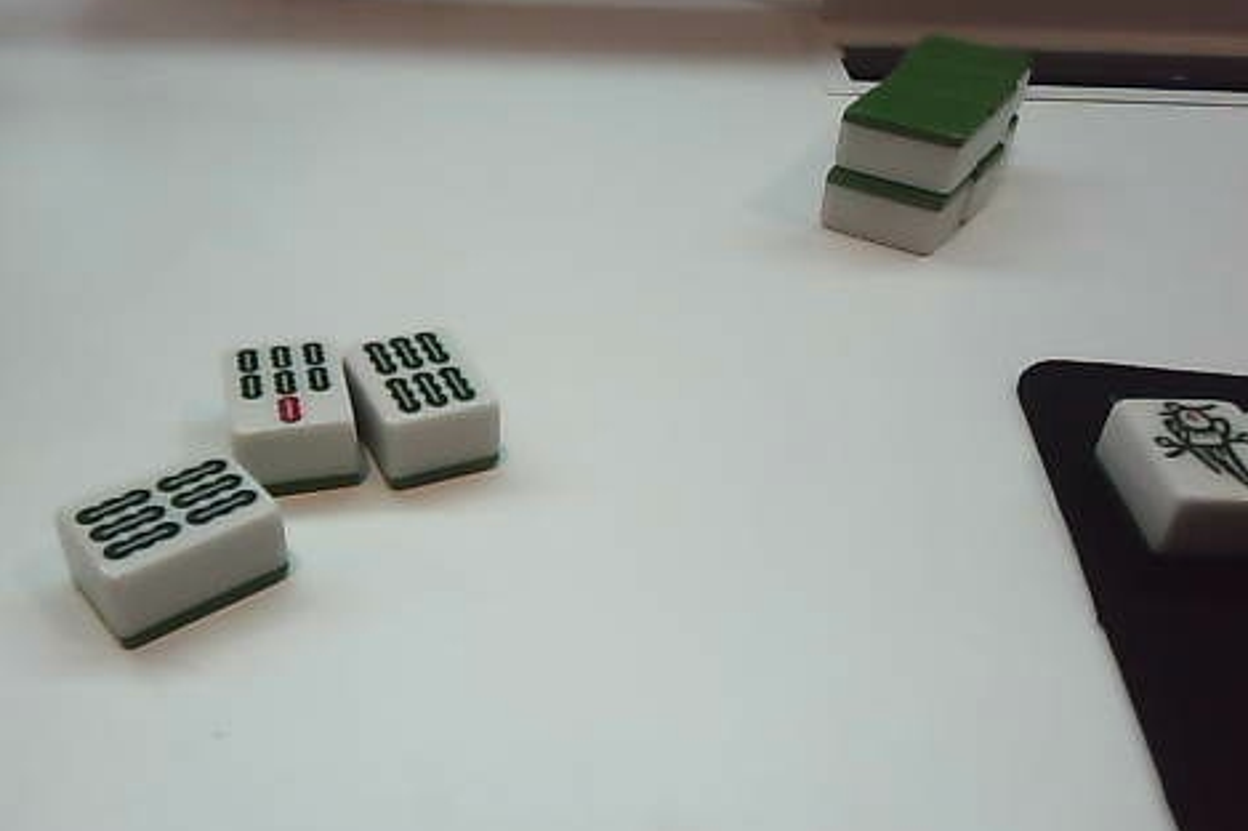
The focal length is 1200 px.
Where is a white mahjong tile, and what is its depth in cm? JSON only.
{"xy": [163, 550], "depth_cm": 27.6}
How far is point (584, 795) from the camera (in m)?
0.252
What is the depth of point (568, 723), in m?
0.267
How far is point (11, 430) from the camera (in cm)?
35.1
